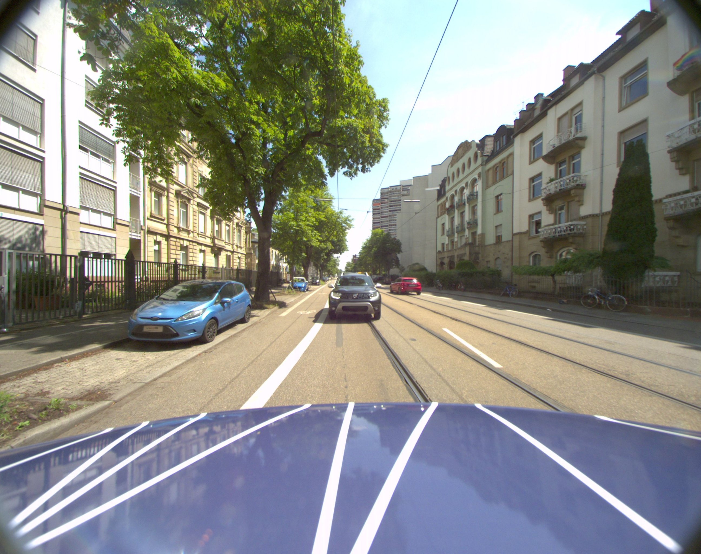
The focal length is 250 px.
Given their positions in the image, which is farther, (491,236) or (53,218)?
(491,236)

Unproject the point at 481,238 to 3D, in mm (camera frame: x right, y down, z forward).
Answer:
(15923, -5057, 30232)

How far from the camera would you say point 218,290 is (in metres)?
6.88

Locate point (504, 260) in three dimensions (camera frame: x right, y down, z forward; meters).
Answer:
(16.62, -2.06, 26.77)

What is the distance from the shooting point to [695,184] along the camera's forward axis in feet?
40.7

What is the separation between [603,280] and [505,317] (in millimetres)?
5918

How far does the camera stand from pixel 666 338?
7.00 metres

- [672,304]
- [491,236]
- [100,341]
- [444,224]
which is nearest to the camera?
[100,341]

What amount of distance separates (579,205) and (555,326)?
15145mm

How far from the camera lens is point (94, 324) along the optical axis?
776 cm

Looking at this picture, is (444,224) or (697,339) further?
(444,224)

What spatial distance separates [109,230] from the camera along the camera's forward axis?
15.1 m

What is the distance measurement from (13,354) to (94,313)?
216 inches

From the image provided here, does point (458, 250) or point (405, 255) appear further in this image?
point (405, 255)

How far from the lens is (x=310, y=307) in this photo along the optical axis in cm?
1330

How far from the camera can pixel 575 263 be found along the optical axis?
13.2m

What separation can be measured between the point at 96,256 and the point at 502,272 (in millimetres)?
34441

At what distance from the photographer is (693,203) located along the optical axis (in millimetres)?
11504

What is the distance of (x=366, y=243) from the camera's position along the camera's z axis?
2860 inches

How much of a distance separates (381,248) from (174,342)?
57307 mm

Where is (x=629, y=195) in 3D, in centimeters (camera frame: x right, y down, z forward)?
(1218, -371, 1081)

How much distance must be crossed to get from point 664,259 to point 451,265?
82.7ft

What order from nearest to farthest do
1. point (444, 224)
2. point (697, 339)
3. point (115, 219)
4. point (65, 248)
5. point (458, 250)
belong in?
point (697, 339)
point (65, 248)
point (115, 219)
point (458, 250)
point (444, 224)
